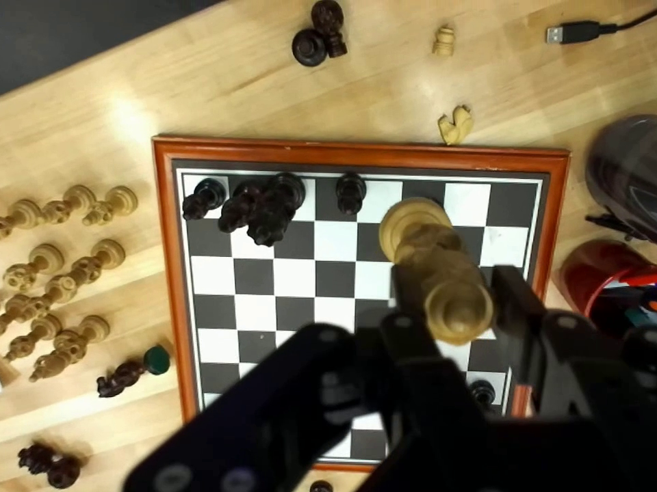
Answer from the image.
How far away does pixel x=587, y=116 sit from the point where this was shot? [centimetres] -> Maybe 43.4 cm.
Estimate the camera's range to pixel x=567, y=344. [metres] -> Roughly 0.114 m from the viewpoint.
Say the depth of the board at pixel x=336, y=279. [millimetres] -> 484 mm.
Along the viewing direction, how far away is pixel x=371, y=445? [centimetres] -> Approximately 54.8 cm.
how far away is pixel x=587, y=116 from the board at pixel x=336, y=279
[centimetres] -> I'd say 27.3 cm.
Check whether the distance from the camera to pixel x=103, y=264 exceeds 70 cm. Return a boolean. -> false
